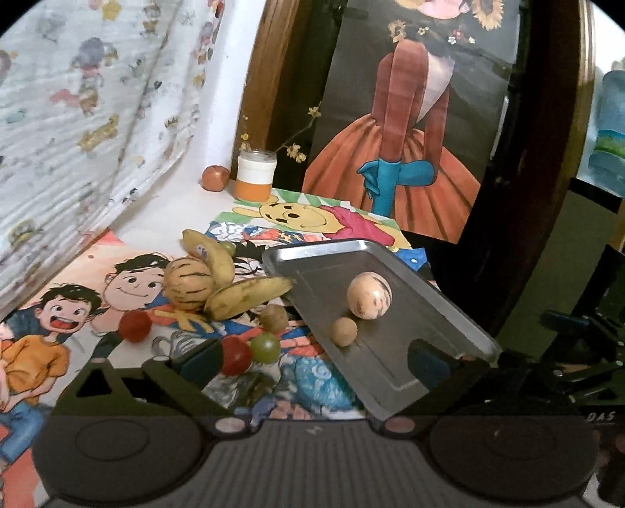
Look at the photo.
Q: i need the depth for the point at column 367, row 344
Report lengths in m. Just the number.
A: 0.290
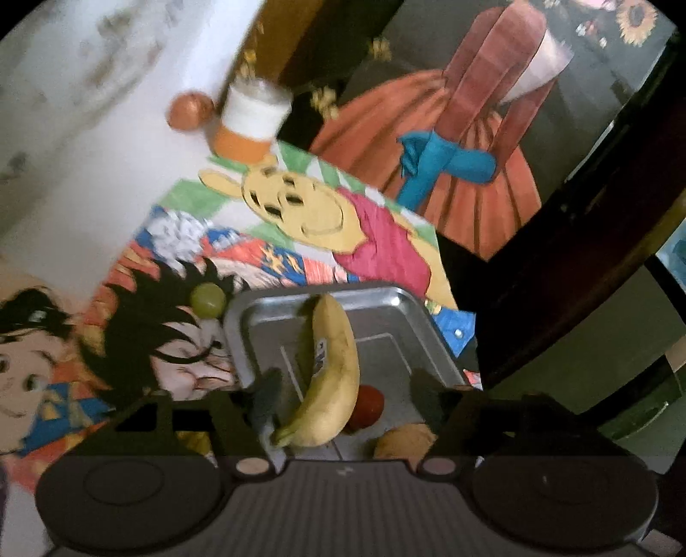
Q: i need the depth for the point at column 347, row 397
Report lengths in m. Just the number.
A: 0.196
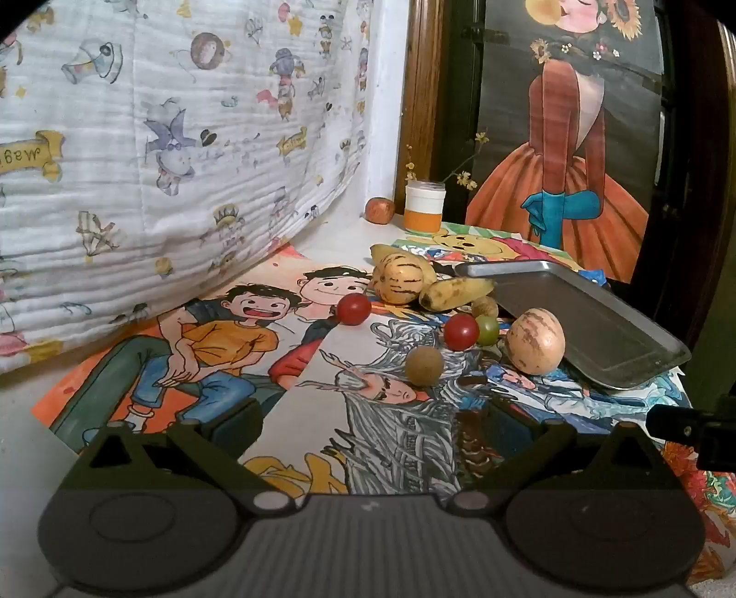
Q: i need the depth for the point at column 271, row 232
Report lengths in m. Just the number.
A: 0.371
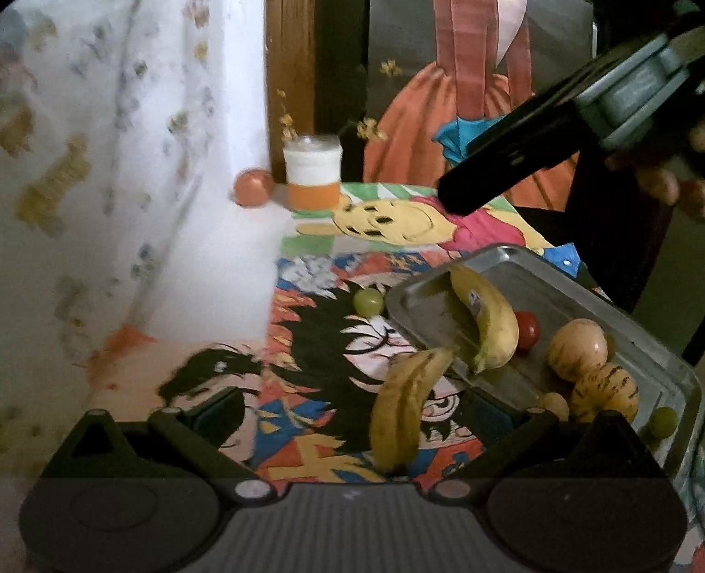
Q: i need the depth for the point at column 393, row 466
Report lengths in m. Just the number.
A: 0.160
